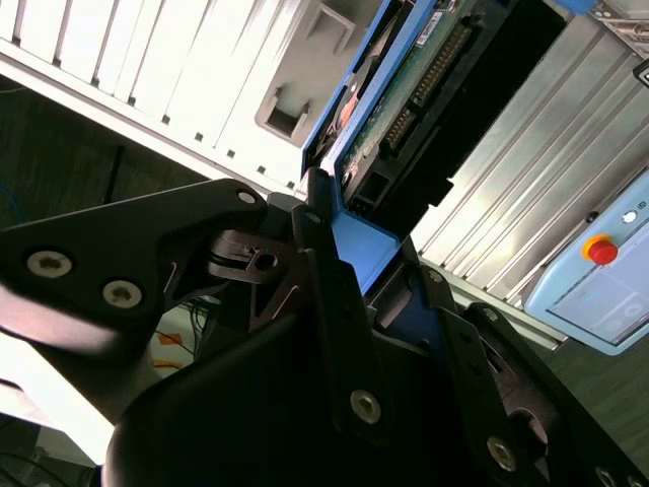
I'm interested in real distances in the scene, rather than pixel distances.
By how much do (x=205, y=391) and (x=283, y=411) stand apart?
0.044ft

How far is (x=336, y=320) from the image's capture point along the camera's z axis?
8.3 cm

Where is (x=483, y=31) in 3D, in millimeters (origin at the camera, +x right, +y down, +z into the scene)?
(45, -60, 113)

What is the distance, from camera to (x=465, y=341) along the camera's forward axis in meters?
0.099

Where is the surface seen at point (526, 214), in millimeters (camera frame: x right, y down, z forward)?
(264, -35, 518)

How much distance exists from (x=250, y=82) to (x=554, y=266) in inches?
16.98

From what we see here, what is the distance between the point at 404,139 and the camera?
5.12 inches

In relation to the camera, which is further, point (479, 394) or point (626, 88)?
point (626, 88)

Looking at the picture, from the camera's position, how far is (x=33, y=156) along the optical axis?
131.4 cm

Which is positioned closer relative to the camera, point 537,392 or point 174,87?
point 537,392

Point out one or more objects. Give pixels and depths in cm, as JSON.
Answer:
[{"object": "disk", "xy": [411, 85], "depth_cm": 13.0}, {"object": "slatted metal table", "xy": [153, 52], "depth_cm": 41.6}, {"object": "grey plate", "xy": [299, 101], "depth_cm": 43.4}, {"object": "red button", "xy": [600, 249], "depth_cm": 47.6}, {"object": "pale control box", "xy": [593, 298], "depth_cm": 54.4}]

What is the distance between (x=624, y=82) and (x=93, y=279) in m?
0.554

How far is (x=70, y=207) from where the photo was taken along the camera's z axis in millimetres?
1408

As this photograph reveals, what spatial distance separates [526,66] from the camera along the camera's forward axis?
114mm

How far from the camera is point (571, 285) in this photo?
52.5 cm

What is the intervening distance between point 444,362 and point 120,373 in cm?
6.7

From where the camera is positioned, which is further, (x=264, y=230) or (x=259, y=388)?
(x=264, y=230)

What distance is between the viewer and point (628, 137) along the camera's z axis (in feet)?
1.538
